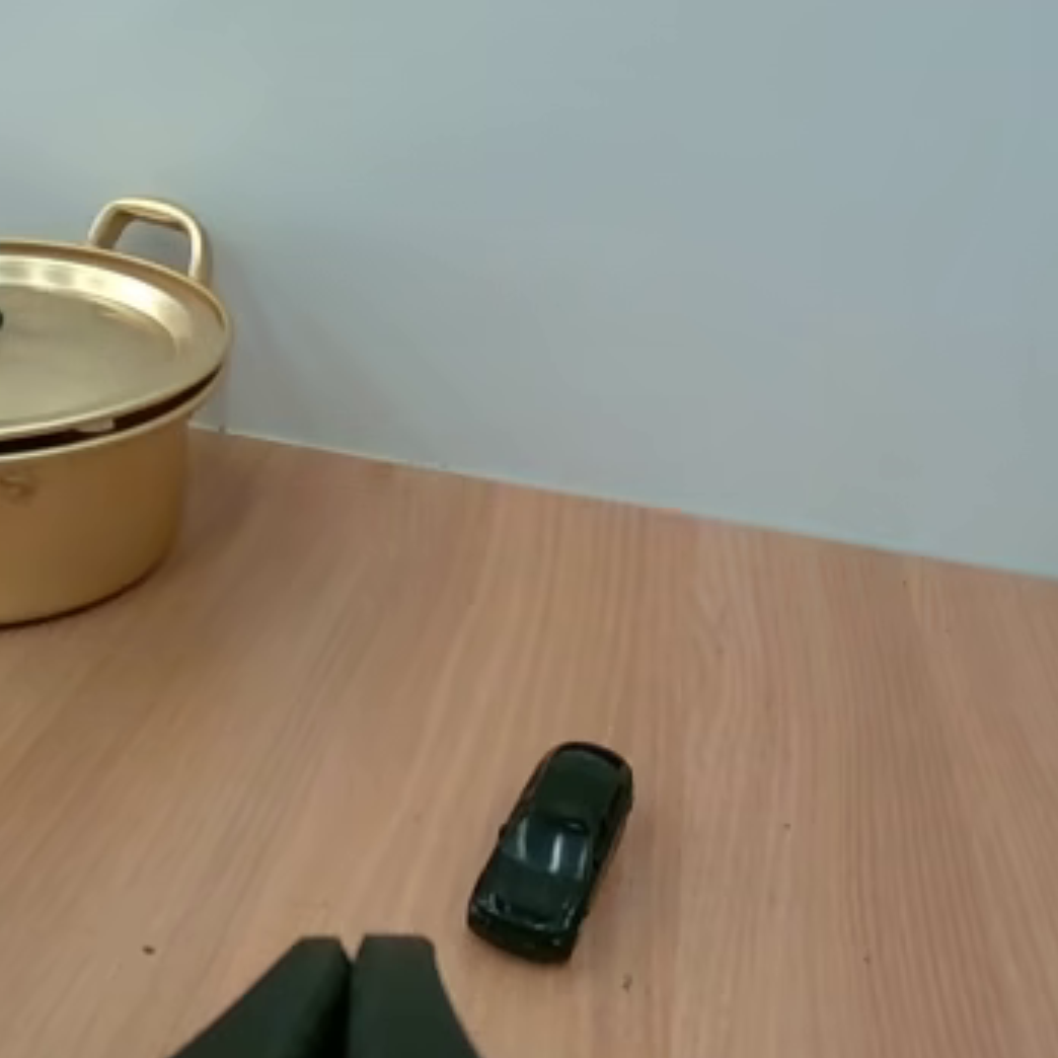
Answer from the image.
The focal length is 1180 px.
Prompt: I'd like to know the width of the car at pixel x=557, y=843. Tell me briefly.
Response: 0.027m or so.

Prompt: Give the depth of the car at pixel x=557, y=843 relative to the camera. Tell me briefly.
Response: Maybe 0.290m.

